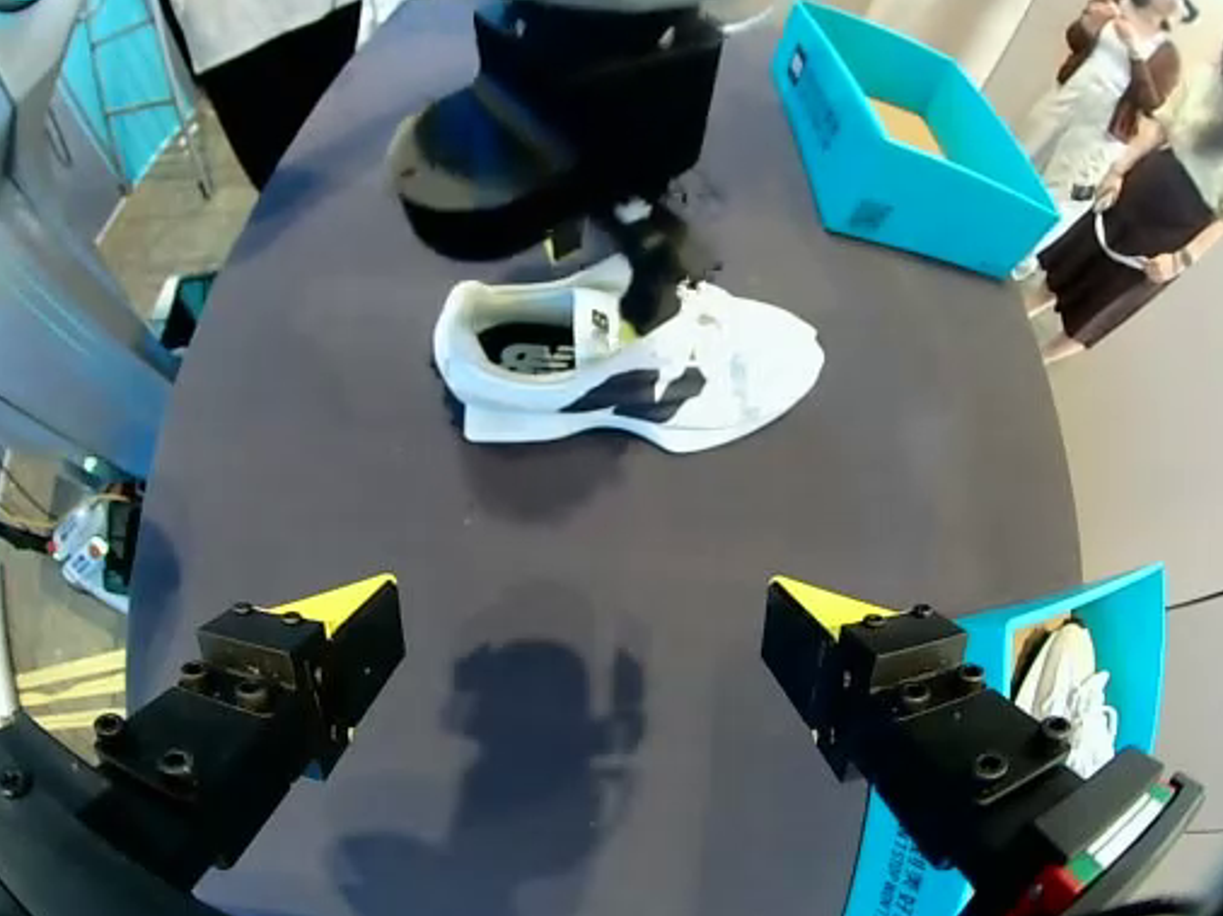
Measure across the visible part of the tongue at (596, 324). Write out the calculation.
True size ≈ 4.4 cm
Endpoints: (596, 291), (596, 361)
Apparent size = 361 - 291 = 70 px
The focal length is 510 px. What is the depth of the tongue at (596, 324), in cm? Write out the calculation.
Distance from the camera = focal length × true size / apparent size = 510 × 4.4 / 70 = 32.1 cm
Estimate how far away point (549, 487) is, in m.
0.37
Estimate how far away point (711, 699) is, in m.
0.31
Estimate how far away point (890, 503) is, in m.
0.37
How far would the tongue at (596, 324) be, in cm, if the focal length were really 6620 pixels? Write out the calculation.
Distance from the camera = focal length × true size / apparent size = 6620 × 4.4 / 70 = 416.1 cm
